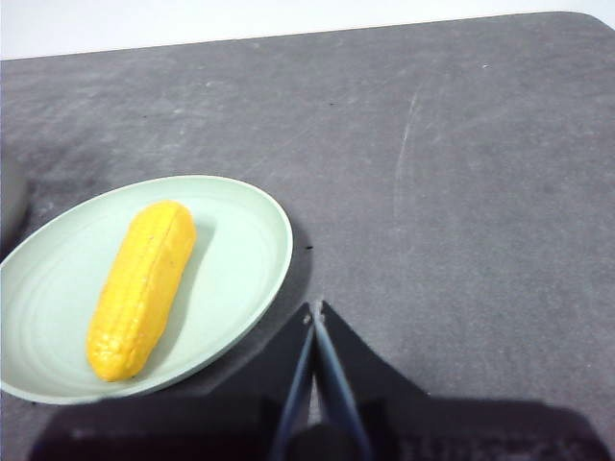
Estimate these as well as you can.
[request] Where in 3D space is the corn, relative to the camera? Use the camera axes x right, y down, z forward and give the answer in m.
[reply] -0.099, 0.049, 0.233
